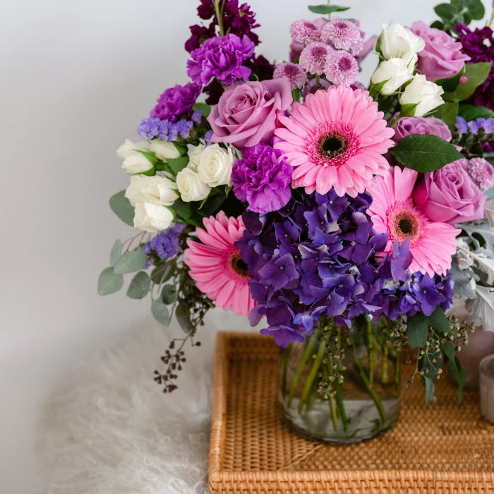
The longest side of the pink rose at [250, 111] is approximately 8.3 cm.
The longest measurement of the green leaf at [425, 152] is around 6.5 cm.
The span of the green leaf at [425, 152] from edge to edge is 3.4 cm.
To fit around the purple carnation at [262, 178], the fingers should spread 5.8 cm.
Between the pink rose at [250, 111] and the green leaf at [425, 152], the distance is 16.2 cm.
